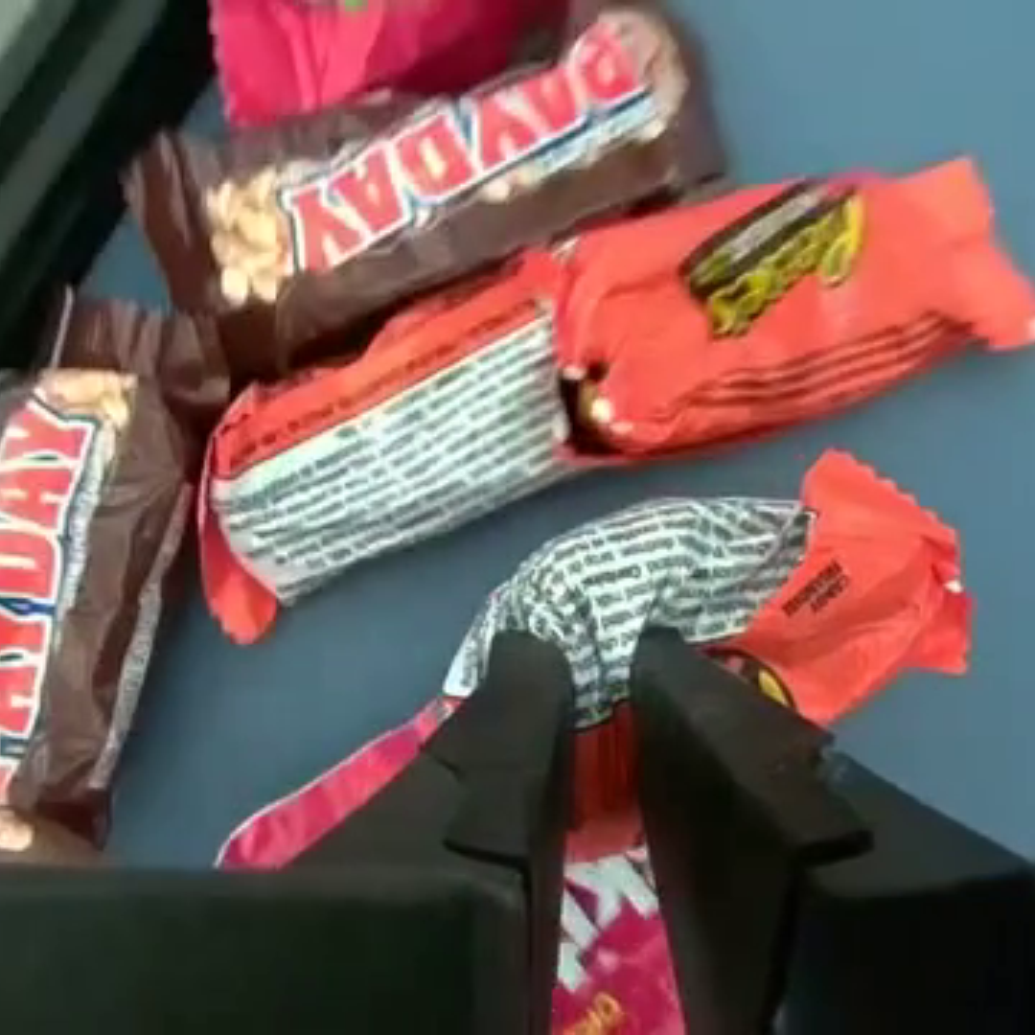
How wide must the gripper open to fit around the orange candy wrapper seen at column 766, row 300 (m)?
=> About 0.034 metres.
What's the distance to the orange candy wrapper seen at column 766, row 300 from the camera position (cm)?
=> Depth: 13.1 centimetres.
